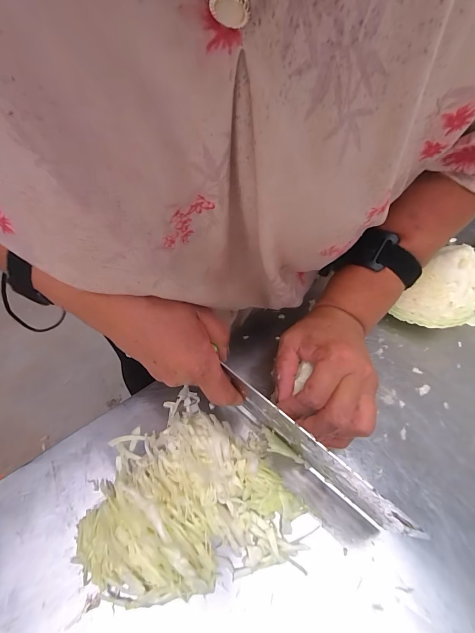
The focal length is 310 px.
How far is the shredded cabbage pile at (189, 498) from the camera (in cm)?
26.5
